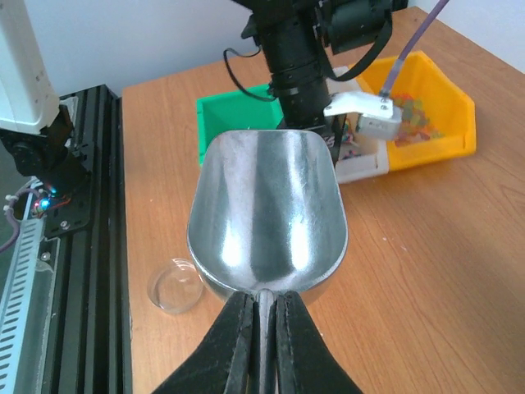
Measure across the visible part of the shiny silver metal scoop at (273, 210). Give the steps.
True size ~ 5.8 cm
Endpoints: (190, 216), (343, 206)
Size in pixels = sqrt((343 - 190)**2 + (216 - 206)**2) = 153 px
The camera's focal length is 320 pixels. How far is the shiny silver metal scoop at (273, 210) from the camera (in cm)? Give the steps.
Depth = focal length * true size / size in pixels = 320 * 5.8 / 153 = 12.1 cm
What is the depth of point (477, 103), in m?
0.522
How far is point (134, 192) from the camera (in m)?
0.504
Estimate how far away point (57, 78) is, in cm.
69.4
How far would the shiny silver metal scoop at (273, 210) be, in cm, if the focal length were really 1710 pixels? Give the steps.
Depth = focal length * true size / size in pixels = 1710 * 5.8 / 153 = 64.8 cm
